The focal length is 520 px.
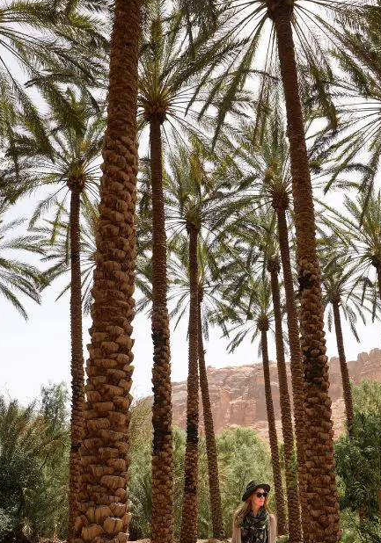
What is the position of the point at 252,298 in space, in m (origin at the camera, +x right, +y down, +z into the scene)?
(2.95, 1.33, 24.86)

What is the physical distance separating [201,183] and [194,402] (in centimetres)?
779

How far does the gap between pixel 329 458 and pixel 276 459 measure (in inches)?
566

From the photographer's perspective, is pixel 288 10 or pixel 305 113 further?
pixel 305 113

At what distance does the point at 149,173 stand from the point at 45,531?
16.7m

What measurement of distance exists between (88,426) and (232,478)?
122 feet

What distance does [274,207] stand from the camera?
19.4m

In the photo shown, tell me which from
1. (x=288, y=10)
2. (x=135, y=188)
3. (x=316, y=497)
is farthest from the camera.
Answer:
(x=288, y=10)

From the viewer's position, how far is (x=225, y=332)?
1068 inches

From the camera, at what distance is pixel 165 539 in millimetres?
11501

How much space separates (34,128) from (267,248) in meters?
11.4

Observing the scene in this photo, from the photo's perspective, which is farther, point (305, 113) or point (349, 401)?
point (349, 401)

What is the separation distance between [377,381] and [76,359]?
32938 mm

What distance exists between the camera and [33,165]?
18307mm

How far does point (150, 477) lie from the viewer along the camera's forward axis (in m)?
25.0

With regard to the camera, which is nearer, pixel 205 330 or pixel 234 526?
pixel 234 526

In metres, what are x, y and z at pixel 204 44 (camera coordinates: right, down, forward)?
(0.35, -5.60, 13.76)

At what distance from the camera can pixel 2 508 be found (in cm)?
2107

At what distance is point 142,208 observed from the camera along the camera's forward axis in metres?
17.6

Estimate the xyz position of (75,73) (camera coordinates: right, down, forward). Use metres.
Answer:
(-2.86, -4.87, 13.65)

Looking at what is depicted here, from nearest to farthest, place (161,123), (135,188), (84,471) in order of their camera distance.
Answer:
(84,471) < (135,188) < (161,123)

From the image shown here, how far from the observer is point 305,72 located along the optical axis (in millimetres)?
14595

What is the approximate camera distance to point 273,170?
1911 cm
